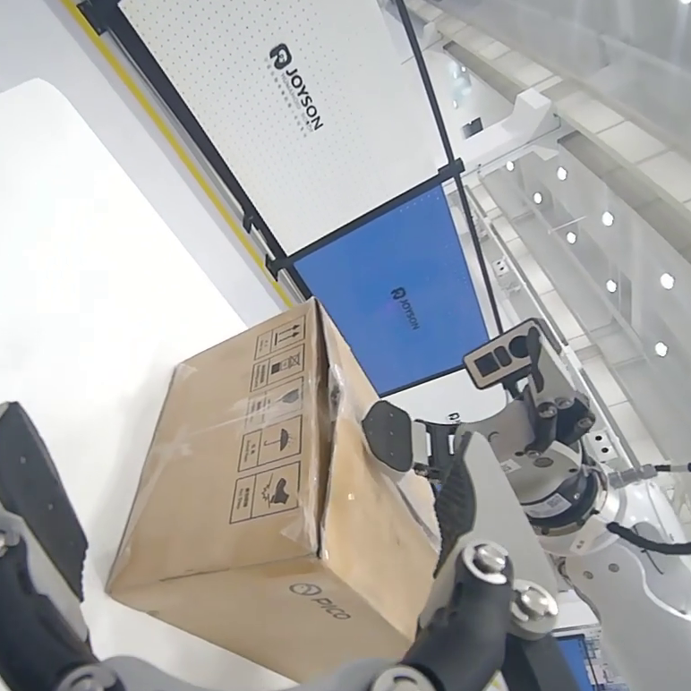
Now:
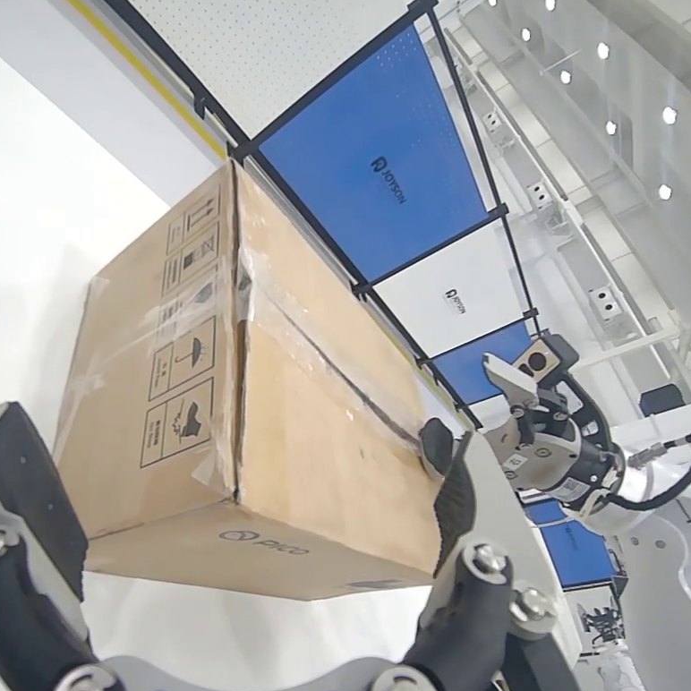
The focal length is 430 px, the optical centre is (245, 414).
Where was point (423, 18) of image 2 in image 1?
[450, 179]
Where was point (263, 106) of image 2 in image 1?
[303, 230]
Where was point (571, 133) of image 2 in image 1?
[574, 287]
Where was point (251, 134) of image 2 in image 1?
[289, 252]
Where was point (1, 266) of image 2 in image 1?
[117, 345]
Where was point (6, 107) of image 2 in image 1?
[134, 224]
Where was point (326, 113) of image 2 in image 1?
[356, 244]
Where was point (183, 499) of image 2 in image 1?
[272, 551]
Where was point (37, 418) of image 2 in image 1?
[126, 471]
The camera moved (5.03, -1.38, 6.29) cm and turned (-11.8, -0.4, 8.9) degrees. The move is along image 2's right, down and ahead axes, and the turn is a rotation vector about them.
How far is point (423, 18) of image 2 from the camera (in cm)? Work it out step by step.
In image 1: (450, 179)
Lens distortion: too large to triangulate
Depth by eye ~ 189.1 cm
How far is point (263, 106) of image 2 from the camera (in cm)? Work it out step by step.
In image 1: (303, 230)
Lens distortion: too large to triangulate
Depth by eye ~ 218.8 cm
